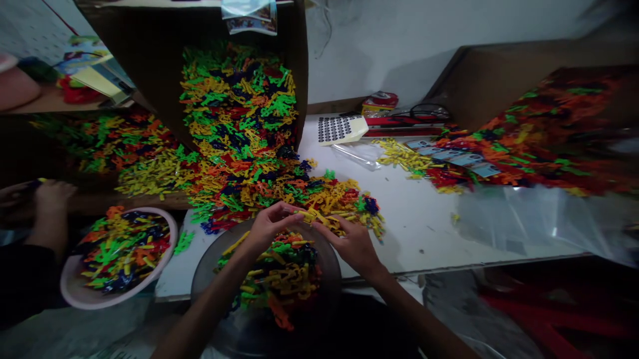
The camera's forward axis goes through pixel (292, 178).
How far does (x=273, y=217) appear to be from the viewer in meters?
0.320

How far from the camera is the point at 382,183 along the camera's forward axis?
65.5 cm

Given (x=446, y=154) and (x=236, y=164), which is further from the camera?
(x=446, y=154)

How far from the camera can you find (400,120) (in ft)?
2.683

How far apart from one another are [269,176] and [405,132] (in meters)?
0.827

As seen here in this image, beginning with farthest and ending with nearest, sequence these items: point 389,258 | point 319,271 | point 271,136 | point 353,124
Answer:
point 353,124 > point 271,136 > point 389,258 > point 319,271

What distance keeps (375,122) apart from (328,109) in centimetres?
41.1

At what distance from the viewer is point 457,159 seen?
2.128ft

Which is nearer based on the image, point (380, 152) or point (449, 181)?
point (449, 181)

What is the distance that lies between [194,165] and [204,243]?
0.422 m

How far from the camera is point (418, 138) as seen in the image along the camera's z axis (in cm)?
85.6

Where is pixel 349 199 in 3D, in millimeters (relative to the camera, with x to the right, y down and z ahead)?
(204, 101, 564)

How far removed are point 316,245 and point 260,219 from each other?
0.236 meters

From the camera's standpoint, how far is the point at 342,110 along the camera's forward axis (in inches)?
43.12

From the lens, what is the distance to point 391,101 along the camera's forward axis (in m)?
0.951

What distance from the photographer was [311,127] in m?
1.010

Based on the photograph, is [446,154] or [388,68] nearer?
[446,154]

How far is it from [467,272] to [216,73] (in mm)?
1757

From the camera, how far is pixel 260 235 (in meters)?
0.272

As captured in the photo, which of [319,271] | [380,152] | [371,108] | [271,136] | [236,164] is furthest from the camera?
[371,108]

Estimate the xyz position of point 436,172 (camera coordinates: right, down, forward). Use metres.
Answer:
(0.600, -0.030, 0.655)

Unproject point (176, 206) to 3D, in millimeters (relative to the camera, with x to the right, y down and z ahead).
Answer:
(-452, 145, 612)

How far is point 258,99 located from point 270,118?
0.100 m
